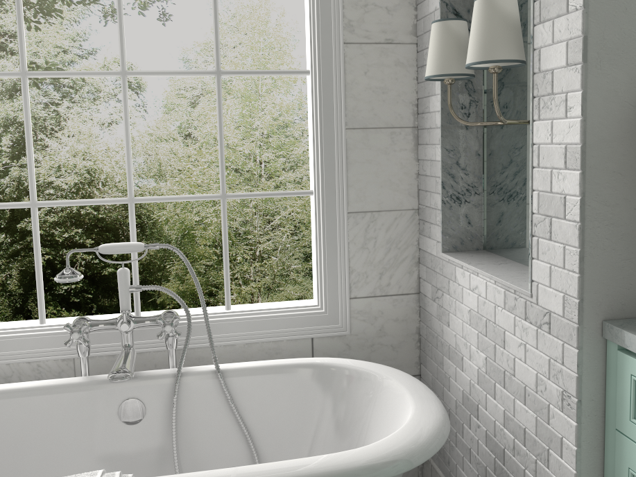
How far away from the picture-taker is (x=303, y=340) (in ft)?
9.02

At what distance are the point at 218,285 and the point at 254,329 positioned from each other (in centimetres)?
520

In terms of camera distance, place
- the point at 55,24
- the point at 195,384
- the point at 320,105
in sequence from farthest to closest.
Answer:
the point at 55,24 > the point at 320,105 > the point at 195,384

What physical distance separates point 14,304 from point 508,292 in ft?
22.6

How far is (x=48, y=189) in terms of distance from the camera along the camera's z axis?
7.26 metres

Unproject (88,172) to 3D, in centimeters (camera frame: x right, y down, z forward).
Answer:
(-274, -78, 731)

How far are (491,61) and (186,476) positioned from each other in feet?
4.74

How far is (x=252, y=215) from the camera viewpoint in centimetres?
774

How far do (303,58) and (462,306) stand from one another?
19.1ft

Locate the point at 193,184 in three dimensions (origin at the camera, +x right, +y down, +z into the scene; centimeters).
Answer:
(-153, -66, 755)

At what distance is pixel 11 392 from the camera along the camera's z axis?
228cm

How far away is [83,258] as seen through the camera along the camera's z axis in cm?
745

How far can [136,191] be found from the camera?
744cm

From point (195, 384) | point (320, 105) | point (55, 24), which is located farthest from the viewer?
point (55, 24)

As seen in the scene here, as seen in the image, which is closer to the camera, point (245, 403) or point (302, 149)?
point (245, 403)

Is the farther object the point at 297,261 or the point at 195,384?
the point at 297,261

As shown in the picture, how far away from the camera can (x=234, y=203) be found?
302 inches

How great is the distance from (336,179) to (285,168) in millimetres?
5124

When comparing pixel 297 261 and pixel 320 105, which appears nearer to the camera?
pixel 320 105

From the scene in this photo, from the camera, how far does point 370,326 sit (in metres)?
2.80

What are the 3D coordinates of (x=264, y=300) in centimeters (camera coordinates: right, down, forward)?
(-68, 79, 793)

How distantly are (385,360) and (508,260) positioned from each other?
2.66ft

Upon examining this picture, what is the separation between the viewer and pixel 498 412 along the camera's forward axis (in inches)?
82.9
